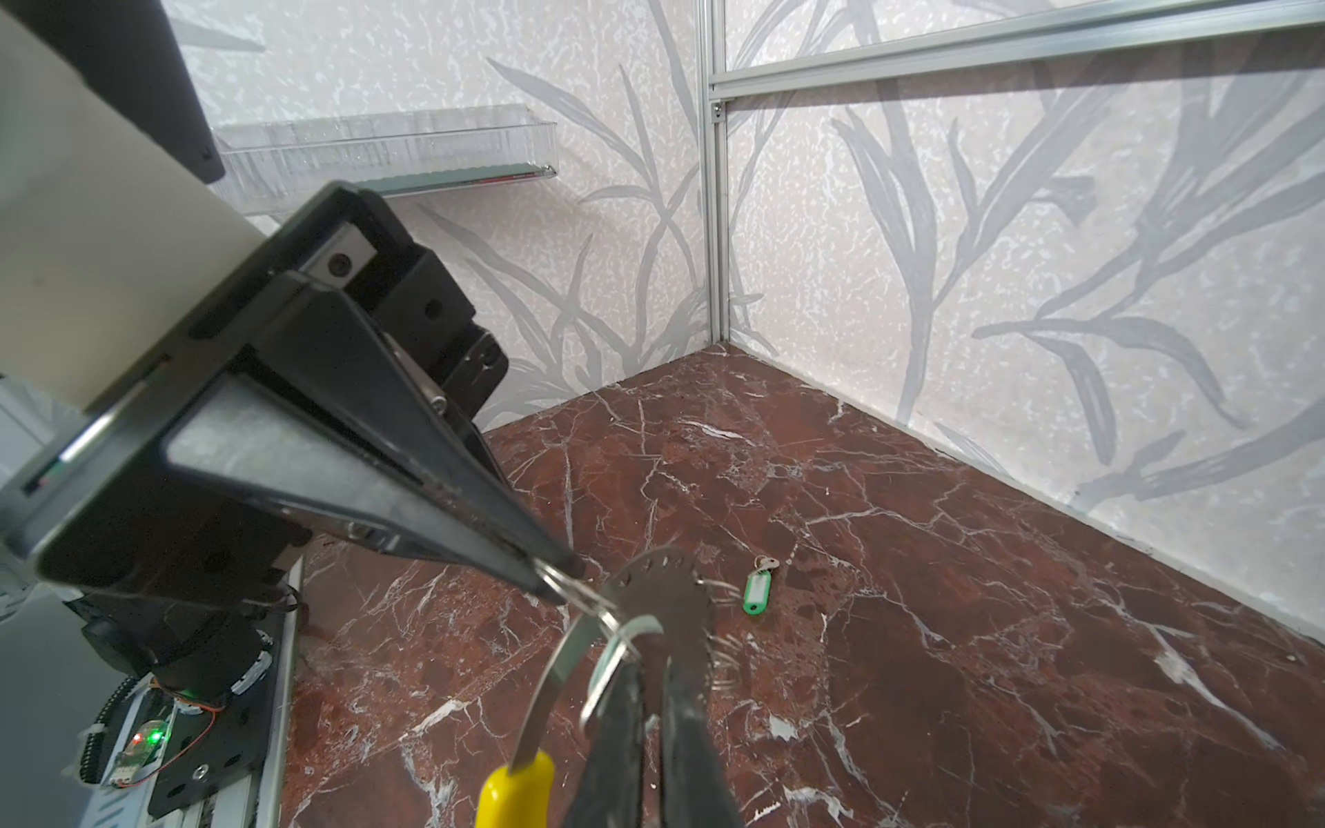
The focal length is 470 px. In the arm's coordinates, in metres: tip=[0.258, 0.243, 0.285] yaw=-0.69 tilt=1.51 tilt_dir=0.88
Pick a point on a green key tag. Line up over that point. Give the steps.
Green key tag: at (758, 594)
Spot straight below the gripper: below the image
Error right in the image ≈ 0.081 m
Error up in the image ≈ 0.235 m
Image right, in the arm's axes = (cos(yaw), sin(yaw)) = (cos(-0.69), sin(-0.69)) = (0.771, -0.637)
Image up, in the arm's axes = (-sin(yaw), cos(yaw)) = (0.637, 0.771)
Move = error right * image right + error up * image up = 0.081 * (0.771, -0.637) + 0.235 * (0.637, 0.771) = (0.212, 0.130) m
Goal = tip + move = (0.258, 0.243) + (0.212, 0.130) = (0.470, 0.373) m
Length of the move = sqrt(0.212^2 + 0.130^2) = 0.249 m
Lined up to begin with (within 0.02 m)? 0.249 >= 0.02, so no
